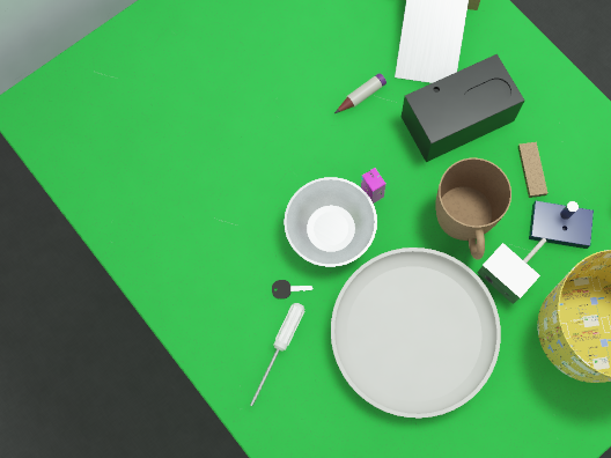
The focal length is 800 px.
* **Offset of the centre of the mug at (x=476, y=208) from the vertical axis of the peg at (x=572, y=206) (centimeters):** 13.3 cm
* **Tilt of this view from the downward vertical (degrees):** 15°
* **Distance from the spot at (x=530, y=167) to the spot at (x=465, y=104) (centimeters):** 13.0 cm
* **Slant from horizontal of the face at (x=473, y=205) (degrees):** 0°
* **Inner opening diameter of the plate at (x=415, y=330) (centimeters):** 20.6 cm
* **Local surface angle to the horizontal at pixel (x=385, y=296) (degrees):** 0°
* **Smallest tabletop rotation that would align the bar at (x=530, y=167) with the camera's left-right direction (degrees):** 83°
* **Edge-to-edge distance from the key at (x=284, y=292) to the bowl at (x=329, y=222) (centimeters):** 3.4 cm
